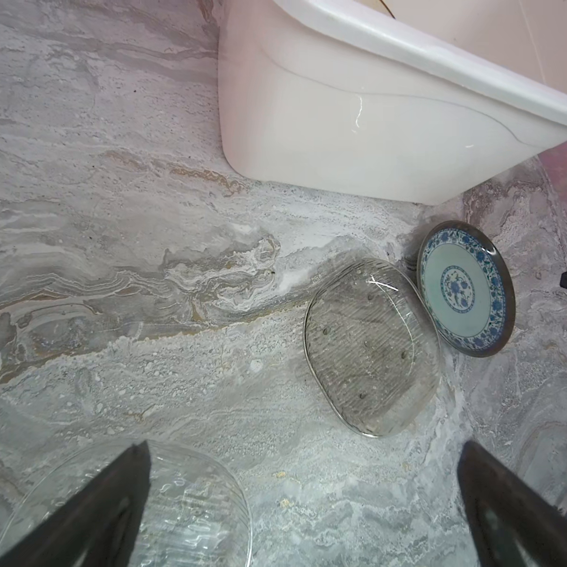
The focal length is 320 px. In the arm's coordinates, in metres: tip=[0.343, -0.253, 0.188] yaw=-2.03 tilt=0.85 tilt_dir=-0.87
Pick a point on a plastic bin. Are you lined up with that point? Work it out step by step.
Plastic bin: pixel (344, 128)
Where the gripper would land if it went straight down: (214, 411)
Offset right in the picture ≈ 0.064 m
Offset up in the picture ≈ 0.187 m
Picture right, in the arm's axes = (cos(yaw), sin(yaw)) = (cos(-2.03), sin(-2.03)) = (-0.443, -0.896)
Picture up, in the arm's axes = (-sin(yaw), cos(yaw)) = (0.896, -0.443)
Move = offset right × picture right + offset up × picture up = 0.064 × (-0.443, -0.896) + 0.187 × (0.896, -0.443) = (0.139, -0.140) m
New position = tip + move = (0.343, -0.253) + (0.139, -0.140) = (0.482, -0.393) m
Length of the move = √(0.139² + (-0.140)²) = 0.197 m
Lined up (within 0.02 m)? 0.197 ≥ 0.02, so no
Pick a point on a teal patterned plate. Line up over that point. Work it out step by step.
Teal patterned plate: pixel (464, 294)
Where the gripper would land if it went straight down: (214, 411)
Offset right in the picture ≈ 0.284 m
Offset up in the picture ≈ 0.113 m
Picture right, in the arm's axes = (cos(yaw), sin(yaw)) = (cos(-2.03), sin(-2.03)) = (-0.443, -0.896)
Picture up, in the arm's axes = (-sin(yaw), cos(yaw)) = (0.896, -0.443)
Move = offset right × picture right + offset up × picture up = 0.284 × (-0.443, -0.896) + 0.113 × (0.896, -0.443) = (-0.025, -0.305) m
New position = tip + move = (0.343, -0.253) + (-0.025, -0.305) = (0.318, -0.558) m
Length of the move = √((-0.025)² + (-0.305)²) = 0.306 m
Lined up before moving (within 0.02 m)? 0.306 ≥ 0.02, so no
